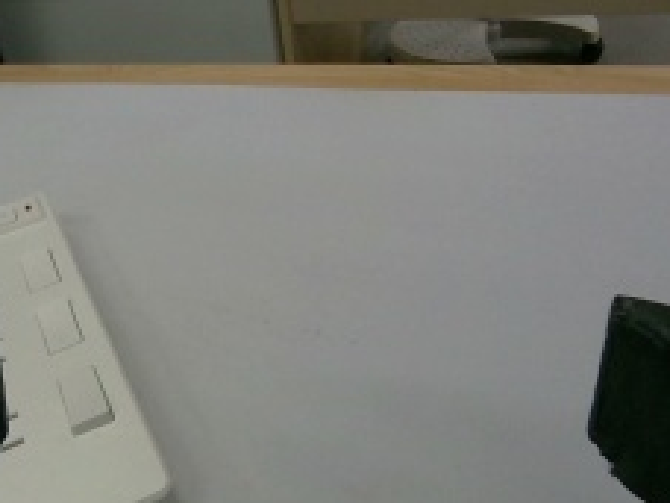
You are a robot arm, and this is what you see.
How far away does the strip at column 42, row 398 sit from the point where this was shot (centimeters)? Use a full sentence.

From the viewpoint of this photo, the strip at column 42, row 398 is 20.4 centimeters away.

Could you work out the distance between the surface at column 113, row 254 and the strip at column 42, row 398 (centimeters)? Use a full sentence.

The straight-line distance between the surface at column 113, row 254 and the strip at column 42, row 398 is 11.9 centimeters.

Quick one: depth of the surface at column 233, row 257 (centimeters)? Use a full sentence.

From the viewpoint of this photo, the surface at column 233, row 257 is 30.3 centimeters away.

